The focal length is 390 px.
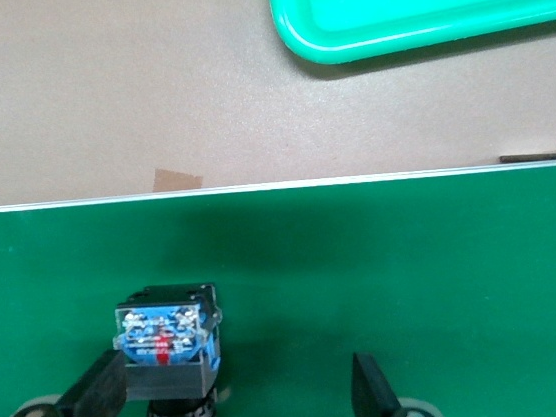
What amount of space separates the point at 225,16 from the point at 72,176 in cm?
13.2

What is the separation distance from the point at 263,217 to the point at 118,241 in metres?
0.07

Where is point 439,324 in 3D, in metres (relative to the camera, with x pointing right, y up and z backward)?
(0.069, -0.050, -0.166)

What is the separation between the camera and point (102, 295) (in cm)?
17.1

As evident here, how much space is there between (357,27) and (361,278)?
13.8 centimetres

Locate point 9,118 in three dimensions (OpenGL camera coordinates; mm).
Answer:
(-165, 55, -232)

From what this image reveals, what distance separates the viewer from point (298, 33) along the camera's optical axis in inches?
7.69

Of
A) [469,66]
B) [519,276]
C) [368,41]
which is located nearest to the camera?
[519,276]

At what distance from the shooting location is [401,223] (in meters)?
0.16

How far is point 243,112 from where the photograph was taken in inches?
8.88

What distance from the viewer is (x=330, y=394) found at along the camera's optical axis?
171mm

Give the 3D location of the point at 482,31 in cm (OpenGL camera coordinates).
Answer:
(10.1, 8.8, -19.6)

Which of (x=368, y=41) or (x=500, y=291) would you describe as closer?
(x=500, y=291)

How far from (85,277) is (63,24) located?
6.05 inches

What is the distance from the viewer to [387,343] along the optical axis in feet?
0.55

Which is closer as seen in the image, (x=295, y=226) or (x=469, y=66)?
(x=295, y=226)

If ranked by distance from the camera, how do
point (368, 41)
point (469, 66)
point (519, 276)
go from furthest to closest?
1. point (469, 66)
2. point (368, 41)
3. point (519, 276)

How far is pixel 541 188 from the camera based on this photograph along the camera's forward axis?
157 mm

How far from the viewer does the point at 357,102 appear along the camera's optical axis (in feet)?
0.73

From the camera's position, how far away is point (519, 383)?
167mm

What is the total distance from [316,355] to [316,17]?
0.18 meters

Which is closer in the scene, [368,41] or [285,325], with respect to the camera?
[285,325]

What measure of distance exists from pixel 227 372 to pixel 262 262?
0.178 feet
